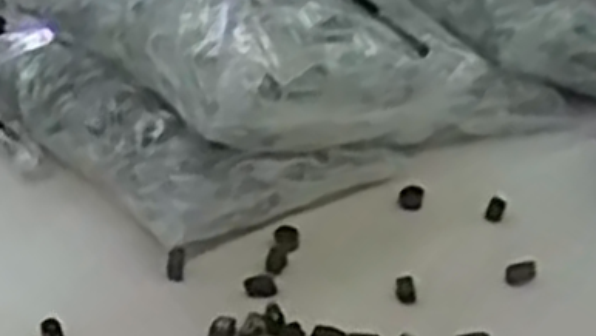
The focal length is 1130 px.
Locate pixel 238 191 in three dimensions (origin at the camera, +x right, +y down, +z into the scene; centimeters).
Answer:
(-3.5, 1.4, 66.7)

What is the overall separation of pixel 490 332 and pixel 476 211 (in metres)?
0.14

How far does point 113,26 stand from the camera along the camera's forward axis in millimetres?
681

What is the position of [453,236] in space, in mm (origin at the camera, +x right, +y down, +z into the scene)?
(93, 41, 691)

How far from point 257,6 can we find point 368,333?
0.20 metres

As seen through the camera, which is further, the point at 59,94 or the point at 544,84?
the point at 544,84

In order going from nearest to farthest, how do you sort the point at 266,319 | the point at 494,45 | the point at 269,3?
the point at 266,319 < the point at 269,3 < the point at 494,45

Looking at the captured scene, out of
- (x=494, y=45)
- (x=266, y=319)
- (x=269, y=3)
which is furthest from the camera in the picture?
(x=494, y=45)

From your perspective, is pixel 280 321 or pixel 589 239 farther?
pixel 589 239

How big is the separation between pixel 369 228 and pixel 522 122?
174 millimetres

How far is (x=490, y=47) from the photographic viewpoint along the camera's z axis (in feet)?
2.59

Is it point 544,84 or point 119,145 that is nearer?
point 119,145

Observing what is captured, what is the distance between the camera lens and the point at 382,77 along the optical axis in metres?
0.67

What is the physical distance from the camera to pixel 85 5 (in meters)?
0.70

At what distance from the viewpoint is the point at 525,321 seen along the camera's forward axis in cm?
62.2

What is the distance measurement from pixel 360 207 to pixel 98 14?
200 millimetres

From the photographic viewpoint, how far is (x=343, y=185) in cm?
71.8

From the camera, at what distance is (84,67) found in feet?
2.37

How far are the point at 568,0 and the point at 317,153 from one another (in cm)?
26.7

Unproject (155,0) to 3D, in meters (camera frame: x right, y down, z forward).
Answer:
(-0.084, -0.099, 0.666)

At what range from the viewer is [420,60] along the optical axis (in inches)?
28.15

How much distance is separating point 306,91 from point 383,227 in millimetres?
101

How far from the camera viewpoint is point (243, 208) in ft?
2.20
